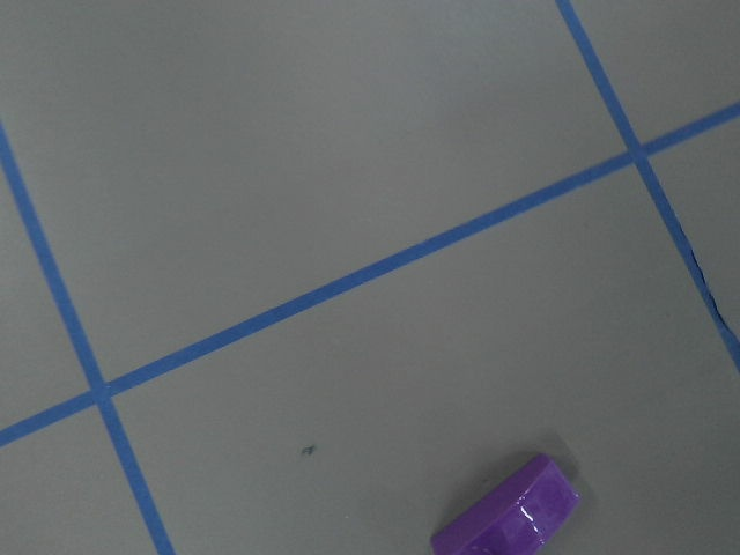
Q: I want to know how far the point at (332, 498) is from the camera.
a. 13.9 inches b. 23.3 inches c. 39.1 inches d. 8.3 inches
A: a
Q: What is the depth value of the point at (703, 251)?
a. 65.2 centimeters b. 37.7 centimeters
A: b
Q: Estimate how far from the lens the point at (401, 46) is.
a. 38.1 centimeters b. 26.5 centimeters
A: a
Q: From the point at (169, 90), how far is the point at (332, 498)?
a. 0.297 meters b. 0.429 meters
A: a
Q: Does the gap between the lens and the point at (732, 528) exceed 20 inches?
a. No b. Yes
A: a
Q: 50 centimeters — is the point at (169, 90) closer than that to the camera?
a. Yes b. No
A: a
